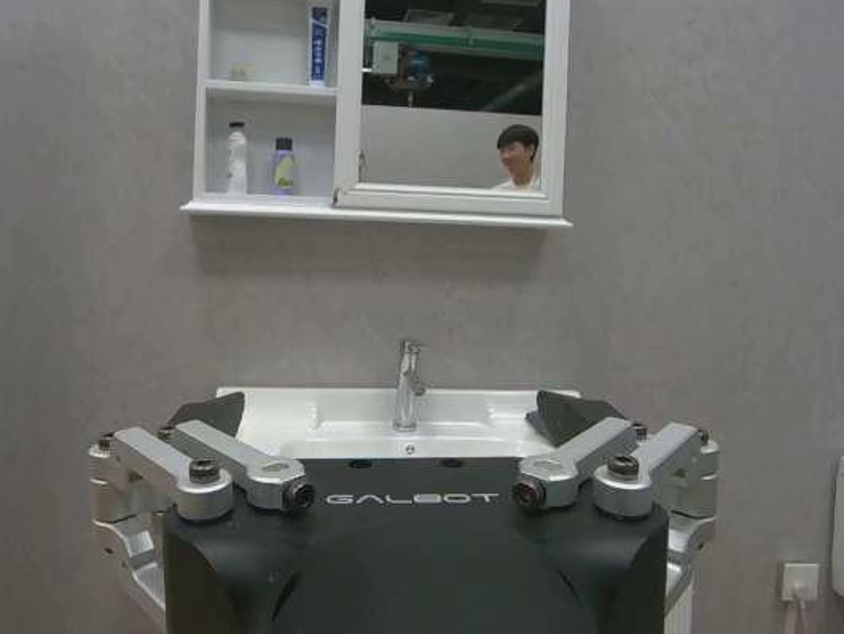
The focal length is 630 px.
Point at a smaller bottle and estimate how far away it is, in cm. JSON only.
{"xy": [284, 160], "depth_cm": 125.9}
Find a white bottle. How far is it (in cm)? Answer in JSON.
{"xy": [238, 140], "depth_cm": 124.9}
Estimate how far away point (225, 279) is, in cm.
132.7
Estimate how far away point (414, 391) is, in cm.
129.8
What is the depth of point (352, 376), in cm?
136.5
